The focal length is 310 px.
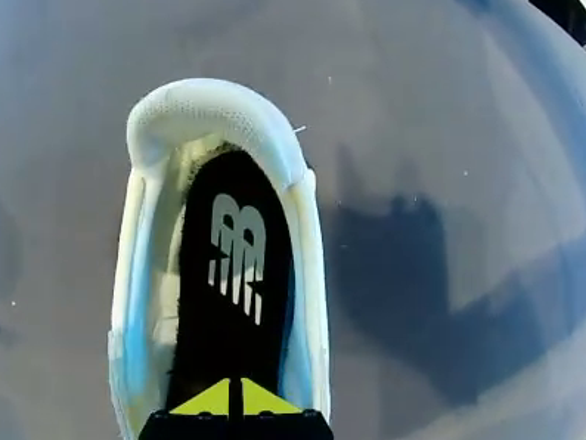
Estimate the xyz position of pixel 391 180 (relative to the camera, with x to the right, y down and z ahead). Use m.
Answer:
(0.066, -0.027, 0.199)

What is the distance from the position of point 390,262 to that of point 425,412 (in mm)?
130

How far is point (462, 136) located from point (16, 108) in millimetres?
348

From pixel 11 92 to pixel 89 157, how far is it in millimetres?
117

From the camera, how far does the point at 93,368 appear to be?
0.549ft

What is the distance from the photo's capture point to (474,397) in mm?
207

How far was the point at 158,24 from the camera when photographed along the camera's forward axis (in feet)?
0.600

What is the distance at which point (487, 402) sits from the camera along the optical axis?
8.24 inches

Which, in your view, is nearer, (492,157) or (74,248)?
(74,248)

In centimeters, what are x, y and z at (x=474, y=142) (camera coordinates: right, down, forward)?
(14.4, -6.4, 21.1)

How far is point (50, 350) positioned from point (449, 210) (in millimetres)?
309

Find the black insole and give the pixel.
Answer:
(233, 270)

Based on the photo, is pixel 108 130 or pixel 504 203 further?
pixel 504 203

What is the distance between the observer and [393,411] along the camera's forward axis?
195 millimetres

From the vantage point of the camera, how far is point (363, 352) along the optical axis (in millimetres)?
193

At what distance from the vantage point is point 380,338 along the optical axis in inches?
7.67

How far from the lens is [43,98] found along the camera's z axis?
6.65 inches
